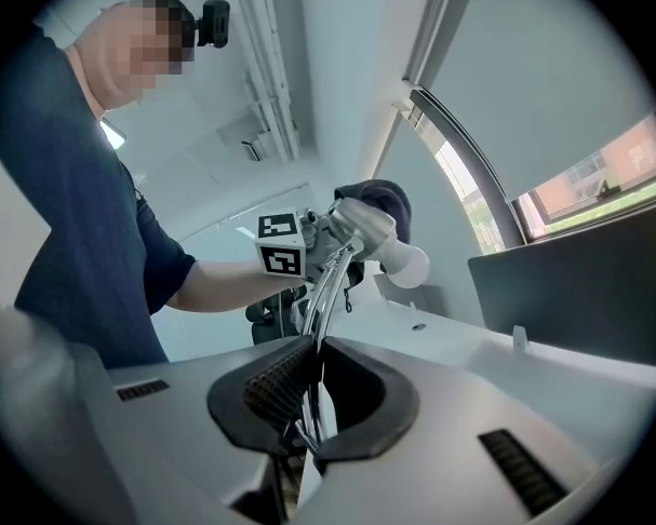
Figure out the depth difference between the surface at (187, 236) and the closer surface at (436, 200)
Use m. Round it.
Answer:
1.3 m
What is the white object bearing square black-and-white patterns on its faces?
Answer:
A cube with fiducial markers
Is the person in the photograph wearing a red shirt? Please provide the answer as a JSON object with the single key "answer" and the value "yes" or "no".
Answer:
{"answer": "no"}
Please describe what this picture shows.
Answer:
A person in a dark blue short-sleeved shirt, wearing a head-mounted device, holds a metallic object with a rounded white end and a marker cube near a gripper's dark jaws, in a white room with windows.
